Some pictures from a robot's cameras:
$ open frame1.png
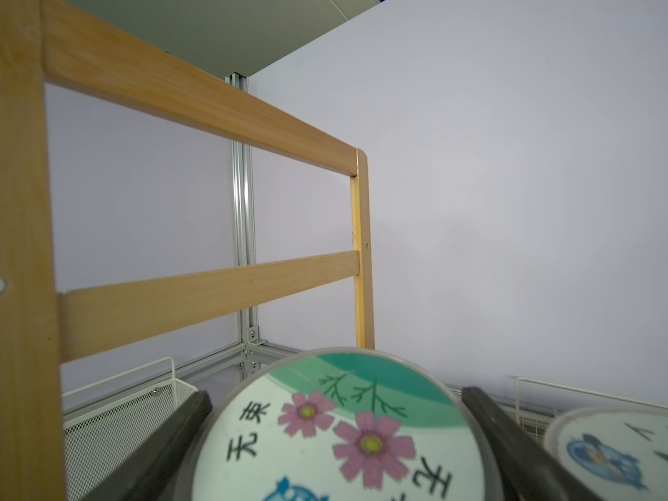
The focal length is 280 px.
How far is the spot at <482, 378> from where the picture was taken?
38.1 cm from the camera.

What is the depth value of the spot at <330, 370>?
Its depth is about 10.3 cm.

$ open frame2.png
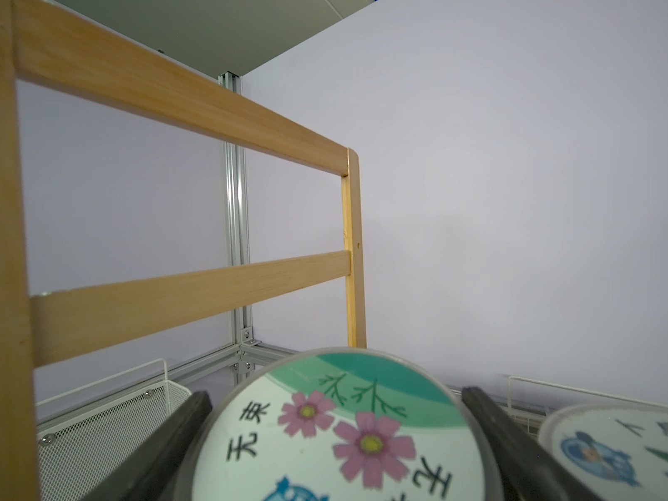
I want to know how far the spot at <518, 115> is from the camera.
It's 33.6 cm away.

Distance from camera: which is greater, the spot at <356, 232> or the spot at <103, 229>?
The spot at <103, 229> is farther.

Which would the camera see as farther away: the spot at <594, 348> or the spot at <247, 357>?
It's the spot at <247, 357>.

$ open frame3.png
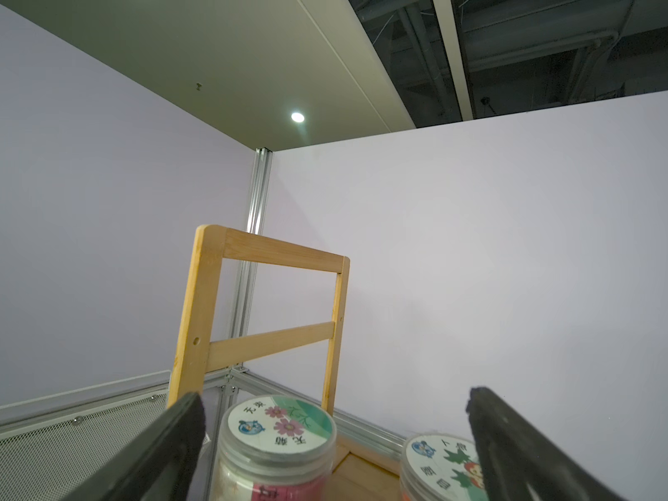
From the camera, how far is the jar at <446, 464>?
Its depth is about 19.6 cm.

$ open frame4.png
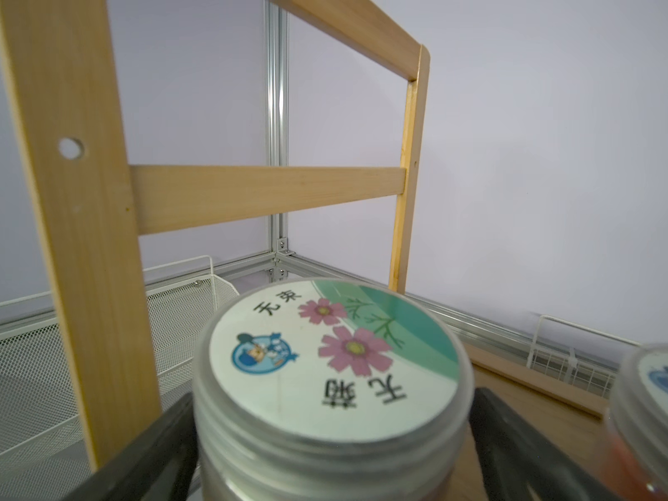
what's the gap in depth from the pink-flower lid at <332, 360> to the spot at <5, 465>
It's 18.3 cm farther away.

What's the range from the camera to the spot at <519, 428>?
The camera is 7.4 cm from the spot at <519, 428>.

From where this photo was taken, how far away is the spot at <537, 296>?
The camera is 35.9 cm from the spot at <537, 296>.

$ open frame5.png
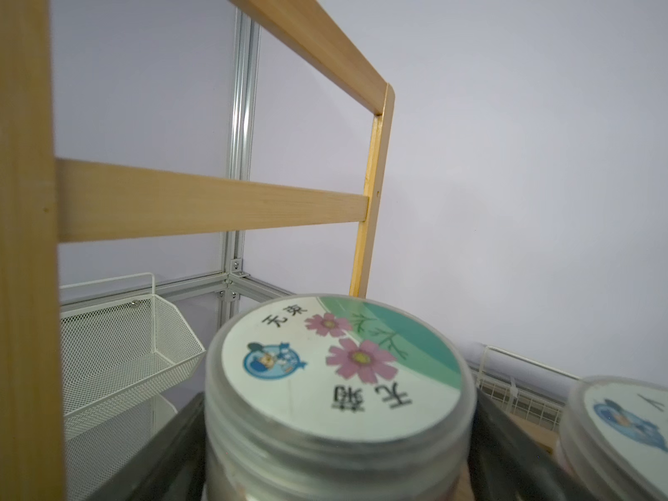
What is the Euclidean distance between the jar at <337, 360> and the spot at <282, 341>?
About 1.8 cm.

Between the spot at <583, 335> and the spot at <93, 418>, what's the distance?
Approximately 56.7 cm.

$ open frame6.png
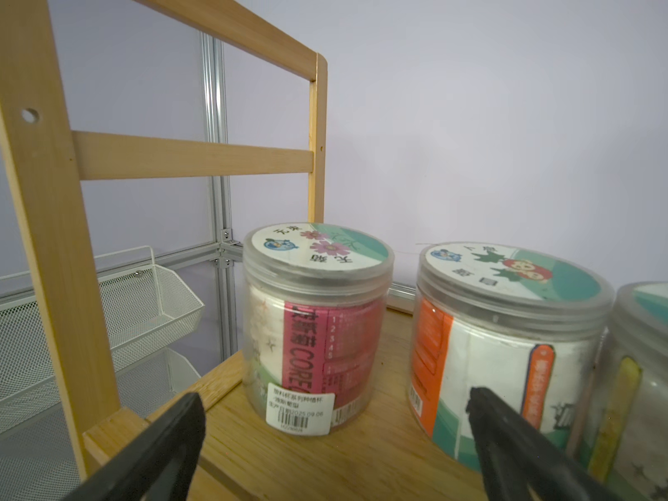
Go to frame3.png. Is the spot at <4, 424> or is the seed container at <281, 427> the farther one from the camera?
Farther: the spot at <4, 424>

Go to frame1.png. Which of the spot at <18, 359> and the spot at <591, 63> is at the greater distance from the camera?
the spot at <591, 63>

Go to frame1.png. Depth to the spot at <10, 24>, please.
Roughly 7.2 cm from the viewpoint.

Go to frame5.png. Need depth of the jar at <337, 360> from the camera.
Somewhere near 8.3 cm.

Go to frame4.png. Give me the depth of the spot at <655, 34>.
25.7 cm, roughly.

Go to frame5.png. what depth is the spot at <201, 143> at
The camera is 51.1 cm from the spot at <201, 143>.

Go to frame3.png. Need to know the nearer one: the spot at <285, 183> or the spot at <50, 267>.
The spot at <50, 267> is the nearer one.

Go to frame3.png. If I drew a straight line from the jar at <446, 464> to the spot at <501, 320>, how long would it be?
My estimate is 31.6 cm.

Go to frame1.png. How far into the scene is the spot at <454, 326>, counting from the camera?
Its depth is about 39.5 cm.

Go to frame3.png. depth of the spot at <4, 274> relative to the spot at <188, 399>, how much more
Something like 29.1 cm.

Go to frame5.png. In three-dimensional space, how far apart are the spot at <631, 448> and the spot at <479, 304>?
approx 32.4 cm

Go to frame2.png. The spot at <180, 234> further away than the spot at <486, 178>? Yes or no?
yes

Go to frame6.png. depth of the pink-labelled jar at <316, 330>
The camera is 13.0 cm from the pink-labelled jar at <316, 330>.

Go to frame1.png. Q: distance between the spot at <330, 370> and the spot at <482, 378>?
Around 36.3 cm, point to point.

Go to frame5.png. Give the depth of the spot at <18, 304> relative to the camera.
The depth is 6.4 cm.

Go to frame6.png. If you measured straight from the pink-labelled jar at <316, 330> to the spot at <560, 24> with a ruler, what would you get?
The distance is about 42.3 cm.

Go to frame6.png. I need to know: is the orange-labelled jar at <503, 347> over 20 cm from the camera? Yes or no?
no

